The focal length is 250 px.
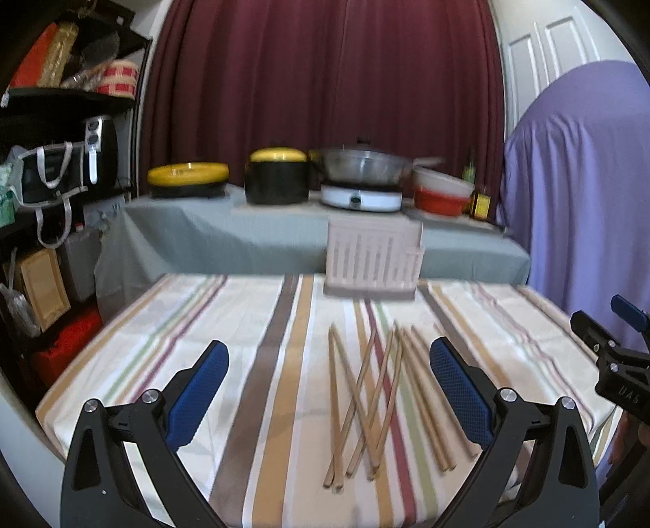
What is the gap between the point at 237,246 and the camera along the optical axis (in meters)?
0.600

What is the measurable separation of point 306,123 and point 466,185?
2.383 ft

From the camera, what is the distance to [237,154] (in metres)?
0.987

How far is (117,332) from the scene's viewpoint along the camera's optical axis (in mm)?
296

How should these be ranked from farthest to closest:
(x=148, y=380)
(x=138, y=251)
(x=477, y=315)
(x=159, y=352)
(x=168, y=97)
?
(x=168, y=97)
(x=138, y=251)
(x=477, y=315)
(x=159, y=352)
(x=148, y=380)

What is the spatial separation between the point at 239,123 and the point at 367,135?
1.902 feet

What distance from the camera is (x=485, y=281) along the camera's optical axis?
640 millimetres

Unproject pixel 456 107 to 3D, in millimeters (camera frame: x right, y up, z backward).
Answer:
(618, 794, -877)

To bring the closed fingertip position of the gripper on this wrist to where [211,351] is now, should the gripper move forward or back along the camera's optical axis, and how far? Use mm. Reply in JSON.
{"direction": "back", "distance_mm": 34}

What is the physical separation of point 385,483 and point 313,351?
0.201m

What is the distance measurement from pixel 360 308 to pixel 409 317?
0.297 ft

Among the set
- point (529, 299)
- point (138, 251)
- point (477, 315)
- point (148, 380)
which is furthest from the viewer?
point (138, 251)

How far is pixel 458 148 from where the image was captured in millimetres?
974

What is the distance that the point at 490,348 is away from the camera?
13.16 inches

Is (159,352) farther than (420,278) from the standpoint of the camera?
No

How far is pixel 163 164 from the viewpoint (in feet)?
3.016

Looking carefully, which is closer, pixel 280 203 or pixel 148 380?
pixel 148 380

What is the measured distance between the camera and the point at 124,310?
0.352 meters

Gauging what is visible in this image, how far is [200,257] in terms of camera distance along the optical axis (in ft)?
2.035

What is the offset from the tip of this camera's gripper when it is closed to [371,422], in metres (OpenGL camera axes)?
(0.045, -0.122, -0.093)

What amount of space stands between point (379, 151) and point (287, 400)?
64.8 centimetres

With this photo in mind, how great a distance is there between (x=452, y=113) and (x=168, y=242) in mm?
1284

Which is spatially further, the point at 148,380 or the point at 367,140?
the point at 367,140

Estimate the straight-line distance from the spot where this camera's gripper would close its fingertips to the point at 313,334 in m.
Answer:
0.243

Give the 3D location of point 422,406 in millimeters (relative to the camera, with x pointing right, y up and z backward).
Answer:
(107, -152, -239)

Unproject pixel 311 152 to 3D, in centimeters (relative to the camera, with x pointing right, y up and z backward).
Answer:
(-4.7, 34.9, -66.2)

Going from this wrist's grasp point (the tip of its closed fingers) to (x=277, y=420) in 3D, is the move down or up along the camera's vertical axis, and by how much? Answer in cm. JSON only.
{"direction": "down", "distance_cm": 11.7}
